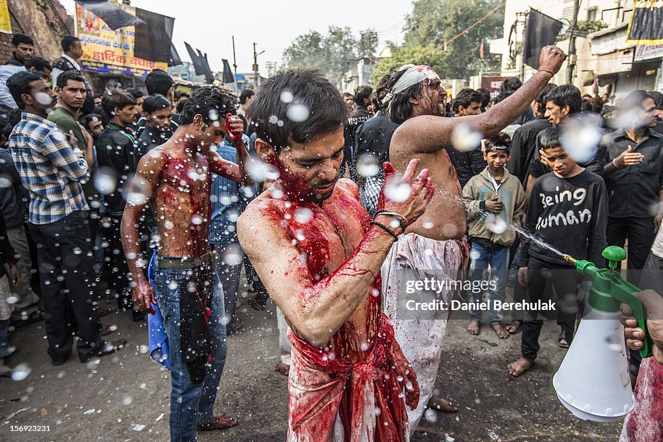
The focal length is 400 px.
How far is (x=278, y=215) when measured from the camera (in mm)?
1483

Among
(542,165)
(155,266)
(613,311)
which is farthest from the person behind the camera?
(542,165)

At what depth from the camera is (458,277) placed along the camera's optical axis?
3.02 metres

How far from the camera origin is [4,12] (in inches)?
299

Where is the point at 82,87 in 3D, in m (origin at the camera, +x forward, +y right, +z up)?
(4.39, -2.72, 1.46)

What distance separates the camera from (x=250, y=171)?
3160mm

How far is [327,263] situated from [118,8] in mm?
11161

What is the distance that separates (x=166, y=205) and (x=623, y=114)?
16.3ft

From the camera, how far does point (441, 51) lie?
147ft

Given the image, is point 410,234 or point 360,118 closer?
point 410,234

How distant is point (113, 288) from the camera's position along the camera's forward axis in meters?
5.54

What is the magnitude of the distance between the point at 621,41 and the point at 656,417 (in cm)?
1912

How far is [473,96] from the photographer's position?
17.5 ft

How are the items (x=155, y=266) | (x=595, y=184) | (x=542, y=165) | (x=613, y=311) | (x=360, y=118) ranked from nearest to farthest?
(x=613, y=311)
(x=155, y=266)
(x=595, y=184)
(x=542, y=165)
(x=360, y=118)

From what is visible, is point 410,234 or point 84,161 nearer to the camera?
point 410,234

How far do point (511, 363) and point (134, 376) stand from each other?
11.5ft

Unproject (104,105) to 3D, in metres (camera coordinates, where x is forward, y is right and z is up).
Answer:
(5.07, -2.86, 1.46)

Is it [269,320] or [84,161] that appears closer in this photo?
[84,161]

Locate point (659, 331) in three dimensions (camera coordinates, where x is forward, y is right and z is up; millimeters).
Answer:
(1431, 1167, -392)

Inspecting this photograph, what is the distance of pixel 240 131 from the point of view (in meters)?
2.81

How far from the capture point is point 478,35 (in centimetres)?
5472

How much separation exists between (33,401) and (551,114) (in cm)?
580

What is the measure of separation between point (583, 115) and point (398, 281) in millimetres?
3584
